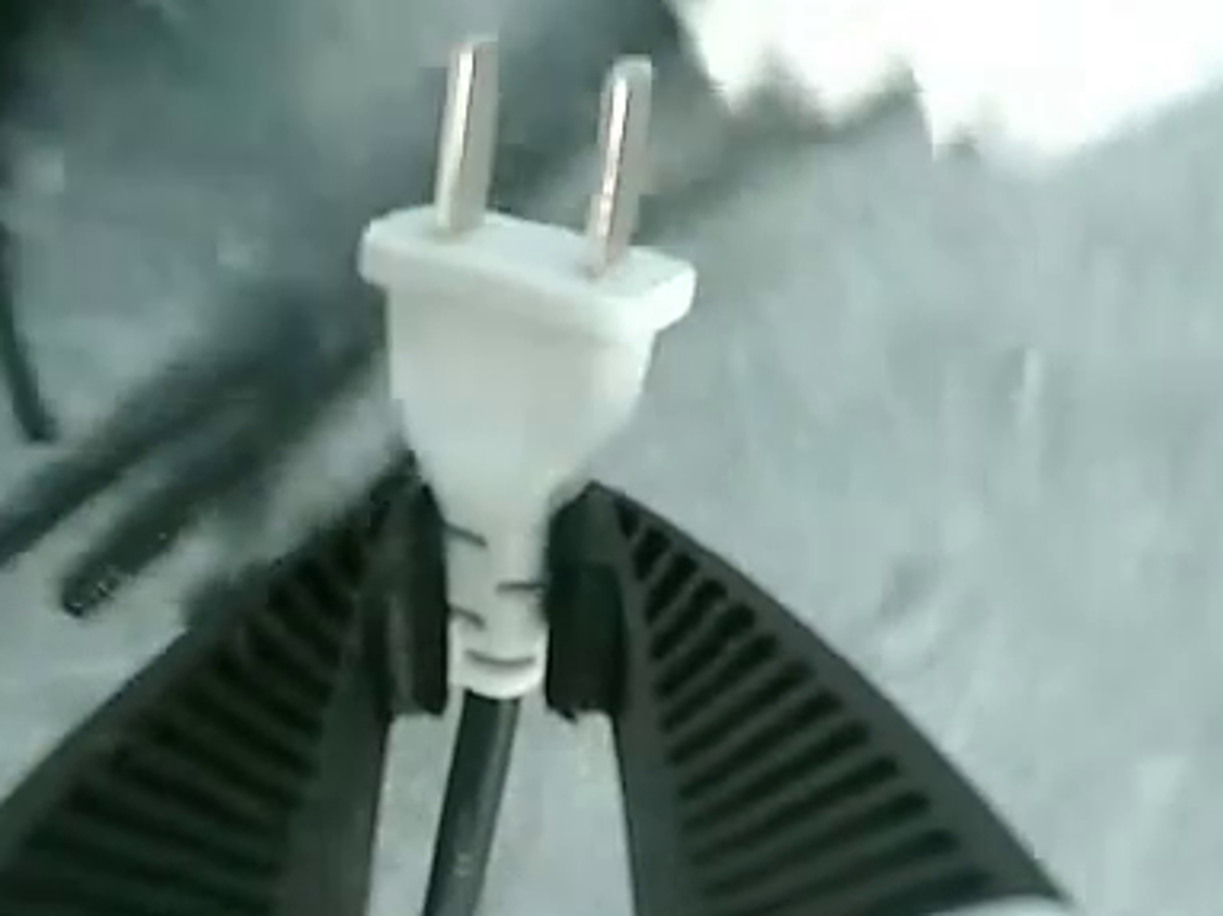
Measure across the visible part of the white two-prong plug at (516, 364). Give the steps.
True size ≈ 2.5 cm
Edges: (395, 391), (660, 334)
Size in pixels = √((660 - 395)² + (391 - 334)²) = 271 px
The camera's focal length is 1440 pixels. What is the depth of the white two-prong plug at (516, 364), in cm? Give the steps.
Depth = focal length × true size / size in pixels = 1440 × 2.5 / 271 = 13.3 cm
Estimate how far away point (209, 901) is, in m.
0.082
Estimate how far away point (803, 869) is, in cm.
8.6
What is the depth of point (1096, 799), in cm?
20.6
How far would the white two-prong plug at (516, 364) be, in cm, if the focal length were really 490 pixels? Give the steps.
Depth = focal length × true size / size in pixels = 490 × 2.5 / 271 = 4.5 cm
